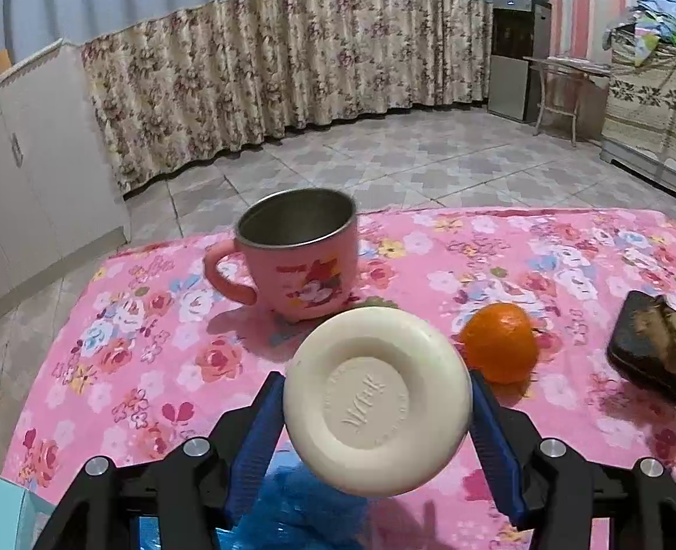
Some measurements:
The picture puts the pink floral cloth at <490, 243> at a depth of 28.9 cm.
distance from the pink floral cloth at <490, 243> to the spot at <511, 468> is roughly 25.5 cm
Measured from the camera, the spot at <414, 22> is 204.8 cm away.
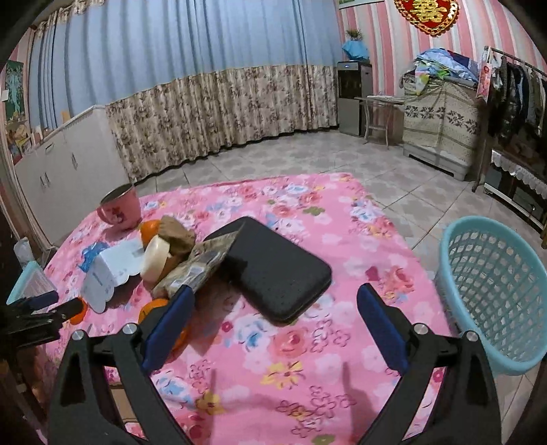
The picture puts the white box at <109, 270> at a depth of 19.3 cm.
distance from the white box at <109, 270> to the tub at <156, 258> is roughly 7.0 cm
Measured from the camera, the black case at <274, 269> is 21.2 cm away.
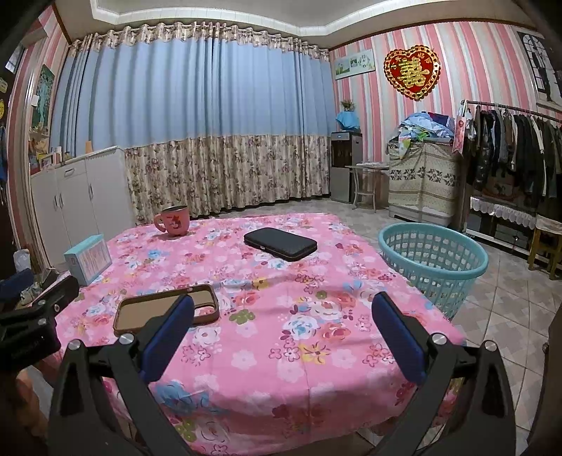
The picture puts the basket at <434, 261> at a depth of 45.1 cm.
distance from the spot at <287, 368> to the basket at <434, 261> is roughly 47.7 cm
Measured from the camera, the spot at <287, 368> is 17.2 cm away.
